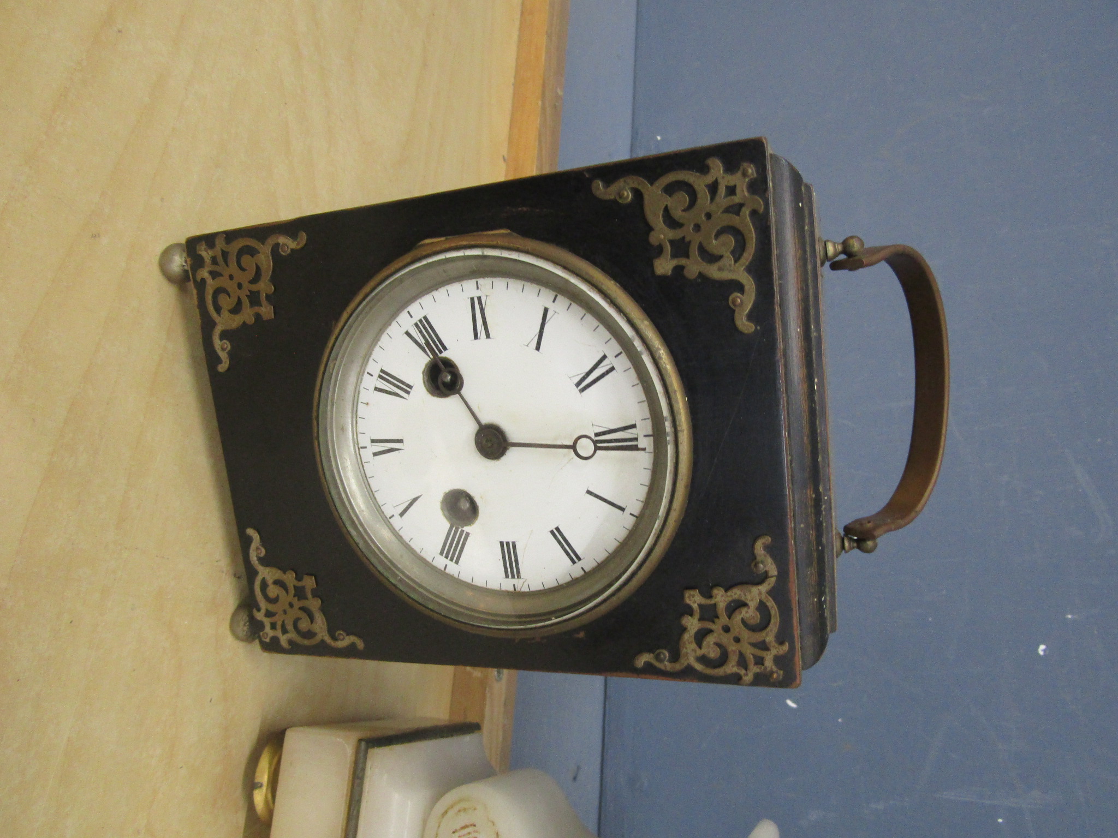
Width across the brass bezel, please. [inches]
4.7
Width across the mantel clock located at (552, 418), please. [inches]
6.1
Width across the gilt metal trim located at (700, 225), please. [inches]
1.6
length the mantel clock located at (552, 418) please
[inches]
9.0
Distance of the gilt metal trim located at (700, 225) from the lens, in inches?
13.1
